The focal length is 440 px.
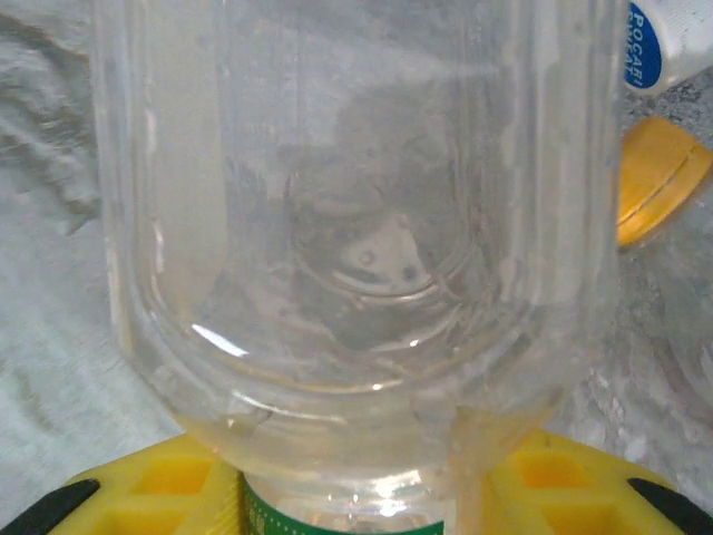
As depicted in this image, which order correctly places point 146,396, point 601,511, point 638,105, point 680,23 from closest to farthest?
1. point 601,511
2. point 680,23
3. point 638,105
4. point 146,396

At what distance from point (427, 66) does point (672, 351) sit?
122 mm

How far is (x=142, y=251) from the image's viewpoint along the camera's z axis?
0.197 m

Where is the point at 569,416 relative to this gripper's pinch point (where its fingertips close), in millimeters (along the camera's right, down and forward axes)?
(70, 14, 51)

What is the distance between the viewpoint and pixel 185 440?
3.03 inches

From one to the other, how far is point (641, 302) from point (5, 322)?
0.258 m

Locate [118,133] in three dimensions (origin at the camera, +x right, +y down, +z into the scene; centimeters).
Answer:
(-10.7, -6.0, 19.2)

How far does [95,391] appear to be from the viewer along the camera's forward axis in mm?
186

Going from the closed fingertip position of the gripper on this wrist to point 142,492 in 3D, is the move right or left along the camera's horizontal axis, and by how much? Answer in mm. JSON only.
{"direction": "left", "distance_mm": 33}

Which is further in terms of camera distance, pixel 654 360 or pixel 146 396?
pixel 146 396

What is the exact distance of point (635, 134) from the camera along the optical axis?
3.98 inches

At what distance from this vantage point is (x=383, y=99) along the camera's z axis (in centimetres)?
15.1

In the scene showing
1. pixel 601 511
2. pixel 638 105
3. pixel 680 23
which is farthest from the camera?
pixel 638 105

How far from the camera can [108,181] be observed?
189 millimetres

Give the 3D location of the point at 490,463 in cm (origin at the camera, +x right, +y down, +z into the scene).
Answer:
(2.1, 3.0, 6.7)

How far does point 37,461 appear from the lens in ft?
0.639

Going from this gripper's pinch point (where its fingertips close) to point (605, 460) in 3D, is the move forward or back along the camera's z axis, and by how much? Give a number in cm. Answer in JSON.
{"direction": "back", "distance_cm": 2.7}

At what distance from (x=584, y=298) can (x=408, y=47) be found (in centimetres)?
10.9

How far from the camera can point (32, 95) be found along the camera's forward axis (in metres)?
0.188

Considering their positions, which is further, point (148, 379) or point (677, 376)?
point (148, 379)

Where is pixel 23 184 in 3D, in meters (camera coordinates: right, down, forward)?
(-0.148, -0.037, 0.191)

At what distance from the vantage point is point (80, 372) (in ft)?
0.616

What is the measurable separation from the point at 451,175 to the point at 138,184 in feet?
0.459

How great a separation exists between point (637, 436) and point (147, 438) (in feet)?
0.606

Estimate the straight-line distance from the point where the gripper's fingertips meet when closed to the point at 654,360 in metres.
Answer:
0.104
